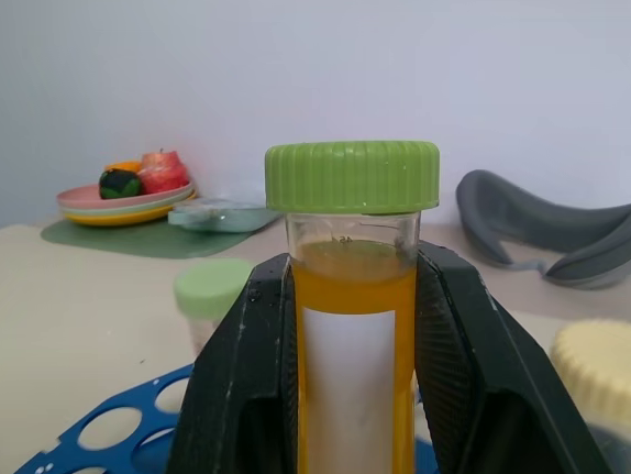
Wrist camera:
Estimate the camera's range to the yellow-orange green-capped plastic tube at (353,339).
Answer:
The camera is 7.8 centimeters from the yellow-orange green-capped plastic tube at (353,339).
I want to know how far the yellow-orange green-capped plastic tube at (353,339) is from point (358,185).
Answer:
About 2.8 centimeters apart.
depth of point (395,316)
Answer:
Maybe 8.0 centimeters.
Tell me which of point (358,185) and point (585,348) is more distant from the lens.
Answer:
Point (585,348) is further.
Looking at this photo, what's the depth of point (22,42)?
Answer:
Looks like 77.8 centimeters.
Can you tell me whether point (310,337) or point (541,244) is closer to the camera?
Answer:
Going with point (310,337).
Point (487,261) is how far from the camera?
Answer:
It's roughly 45.1 centimeters from the lens.
